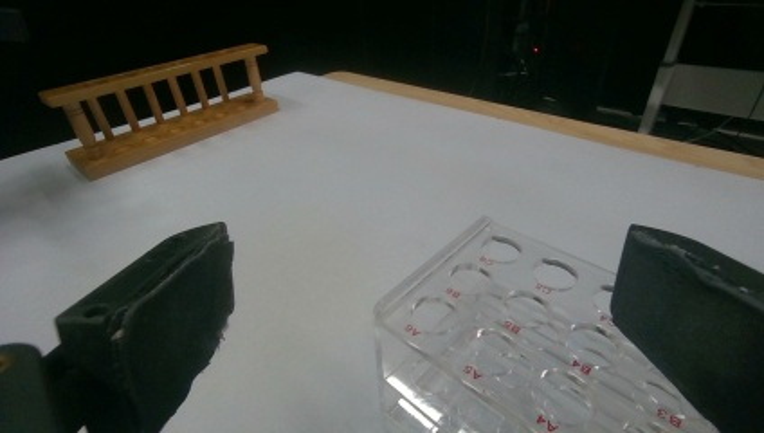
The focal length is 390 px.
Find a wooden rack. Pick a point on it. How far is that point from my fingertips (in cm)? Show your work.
Where the fingertips would meet: at (412, 238), depth ≈ 11.2 cm
Wooden rack: at (110, 152), depth ≈ 41.8 cm
Forward = object depth - fingertip depth = 41.8 - 11.2 = 30.6 cm
Right of the fingertips ≈ -30.0 cm
Down from the fingertips ≈ -7.5 cm
Straight-line distance = sqrt(forward^2 + right^2 + down^2) = sqrt(30.6^2 + (-30.0)^2 + (-7.5)^2) = 43.5 cm
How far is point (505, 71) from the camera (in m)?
1.734
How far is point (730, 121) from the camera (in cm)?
165.2
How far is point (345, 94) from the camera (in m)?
0.580
